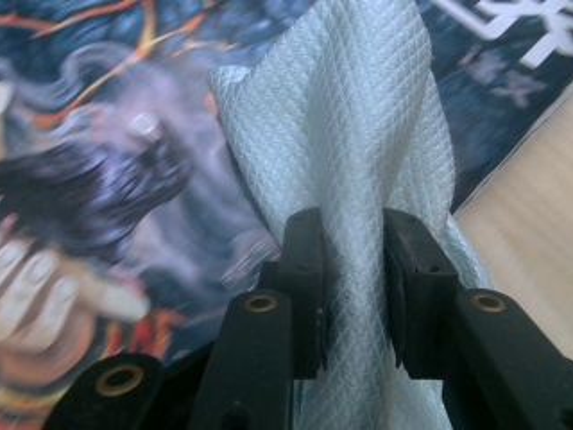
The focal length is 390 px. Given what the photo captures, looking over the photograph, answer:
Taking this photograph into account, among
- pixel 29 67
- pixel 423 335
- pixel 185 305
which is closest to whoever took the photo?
pixel 423 335

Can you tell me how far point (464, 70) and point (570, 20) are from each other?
48mm

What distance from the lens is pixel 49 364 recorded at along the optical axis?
0.103 metres

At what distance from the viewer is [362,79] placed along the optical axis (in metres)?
0.082

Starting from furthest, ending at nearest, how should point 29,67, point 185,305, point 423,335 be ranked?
point 29,67 > point 185,305 > point 423,335

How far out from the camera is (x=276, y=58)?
3.66 inches

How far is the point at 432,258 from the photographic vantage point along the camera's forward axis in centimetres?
7.2

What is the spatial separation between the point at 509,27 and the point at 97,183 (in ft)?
0.486

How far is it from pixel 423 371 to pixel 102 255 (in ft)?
0.292

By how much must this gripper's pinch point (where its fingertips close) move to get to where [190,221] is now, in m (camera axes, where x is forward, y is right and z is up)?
(0.004, -0.045, 0.005)

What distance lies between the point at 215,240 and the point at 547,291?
105mm

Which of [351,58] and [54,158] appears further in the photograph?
[54,158]

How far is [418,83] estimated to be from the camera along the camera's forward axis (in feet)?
0.284

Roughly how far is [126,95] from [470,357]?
121 millimetres

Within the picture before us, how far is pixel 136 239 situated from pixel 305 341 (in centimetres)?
6.5

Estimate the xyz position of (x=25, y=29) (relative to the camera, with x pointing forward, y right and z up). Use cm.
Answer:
(13.4, -8.5, 6.1)

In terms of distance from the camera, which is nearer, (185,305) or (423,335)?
(423,335)

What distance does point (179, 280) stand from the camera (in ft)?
0.361

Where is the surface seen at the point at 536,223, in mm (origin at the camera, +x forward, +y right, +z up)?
(125, 84, -3)

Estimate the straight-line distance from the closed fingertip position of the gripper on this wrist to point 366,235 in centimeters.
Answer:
3.0

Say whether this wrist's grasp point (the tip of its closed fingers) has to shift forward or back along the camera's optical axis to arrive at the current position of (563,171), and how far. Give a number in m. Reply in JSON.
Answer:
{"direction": "forward", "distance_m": 0.020}

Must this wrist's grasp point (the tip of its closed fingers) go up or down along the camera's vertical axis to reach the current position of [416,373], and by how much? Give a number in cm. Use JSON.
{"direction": "down", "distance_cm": 2.4}

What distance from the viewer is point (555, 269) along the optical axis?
4.75 inches

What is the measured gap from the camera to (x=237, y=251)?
0.368 ft

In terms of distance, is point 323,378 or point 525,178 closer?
point 323,378

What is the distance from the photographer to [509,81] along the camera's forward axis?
127mm

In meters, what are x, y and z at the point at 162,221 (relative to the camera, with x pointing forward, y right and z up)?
(0.115, -0.036, -0.002)
